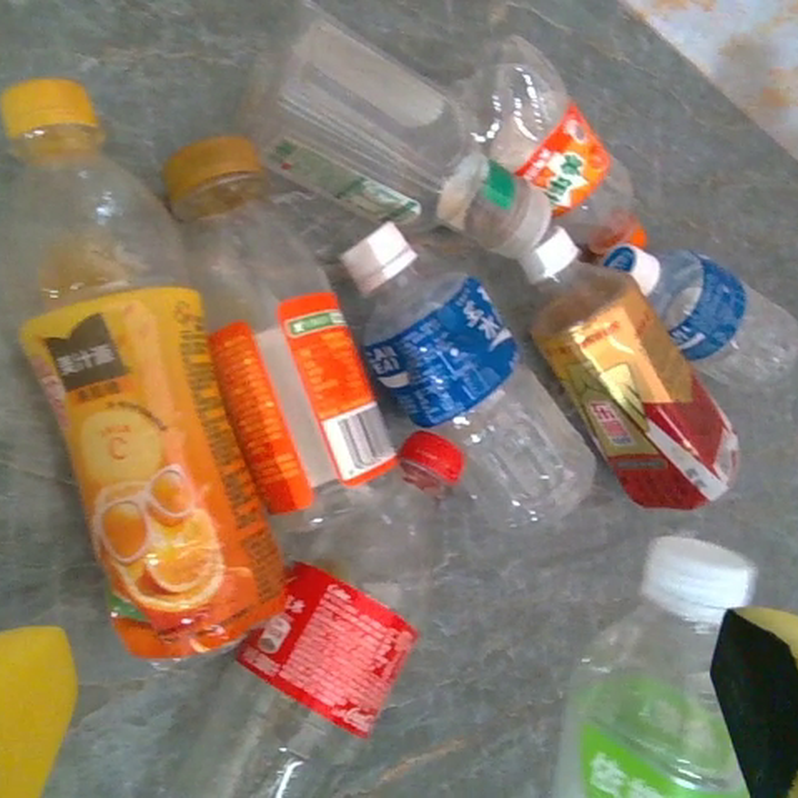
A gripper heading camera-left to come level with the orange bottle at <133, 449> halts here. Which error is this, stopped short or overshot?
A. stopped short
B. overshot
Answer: A
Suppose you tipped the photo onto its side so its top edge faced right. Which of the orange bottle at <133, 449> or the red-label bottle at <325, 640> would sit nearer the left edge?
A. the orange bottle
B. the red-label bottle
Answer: B
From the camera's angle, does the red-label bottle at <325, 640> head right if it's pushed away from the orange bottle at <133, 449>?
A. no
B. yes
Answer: B
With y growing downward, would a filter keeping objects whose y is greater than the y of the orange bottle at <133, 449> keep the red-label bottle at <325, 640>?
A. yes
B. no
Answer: A
